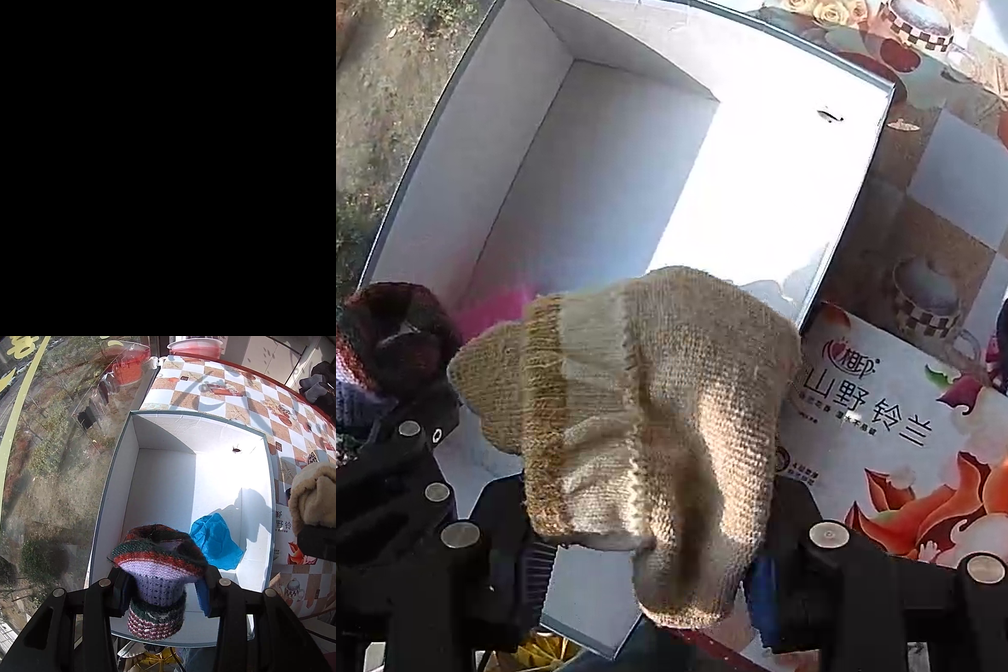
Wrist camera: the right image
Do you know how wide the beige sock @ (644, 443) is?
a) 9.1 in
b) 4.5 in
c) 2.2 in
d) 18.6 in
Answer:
c)
